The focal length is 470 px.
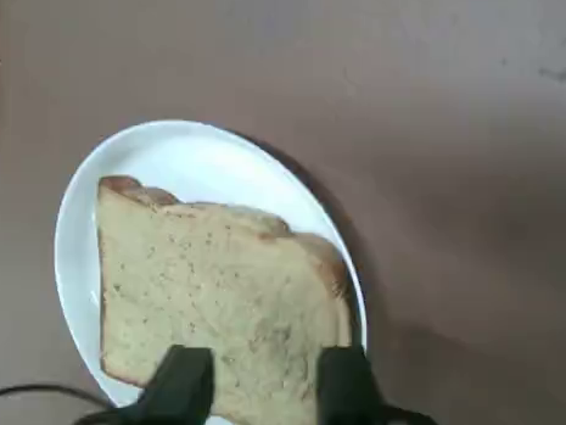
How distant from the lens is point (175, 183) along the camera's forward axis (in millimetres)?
241

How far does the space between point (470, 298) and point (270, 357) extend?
9.2 cm

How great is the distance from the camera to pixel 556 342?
0.595 ft

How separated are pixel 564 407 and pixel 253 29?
0.206m

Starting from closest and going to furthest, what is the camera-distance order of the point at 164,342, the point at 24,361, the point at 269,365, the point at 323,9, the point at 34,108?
the point at 323,9, the point at 269,365, the point at 164,342, the point at 34,108, the point at 24,361

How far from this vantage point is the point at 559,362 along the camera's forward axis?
18.2cm

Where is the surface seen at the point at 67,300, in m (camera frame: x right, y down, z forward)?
(-0.123, 0.050, 0.272)

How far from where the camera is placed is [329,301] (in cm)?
19.7

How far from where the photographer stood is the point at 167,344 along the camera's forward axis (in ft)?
0.800

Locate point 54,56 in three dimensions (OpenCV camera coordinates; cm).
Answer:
(-12.7, -8.7, 26.6)

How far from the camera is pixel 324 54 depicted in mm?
198

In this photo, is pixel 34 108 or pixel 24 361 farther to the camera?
pixel 24 361

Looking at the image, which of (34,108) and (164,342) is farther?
(34,108)

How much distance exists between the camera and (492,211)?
0.596 ft

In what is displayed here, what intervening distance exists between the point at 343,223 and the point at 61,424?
27.4cm

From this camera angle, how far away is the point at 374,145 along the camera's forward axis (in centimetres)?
19.7

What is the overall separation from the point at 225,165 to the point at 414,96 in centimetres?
9.2

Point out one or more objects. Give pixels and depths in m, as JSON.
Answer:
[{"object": "toast slice", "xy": [213, 309], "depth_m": 0.226}, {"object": "white plate", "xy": [74, 288], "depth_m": 0.270}]
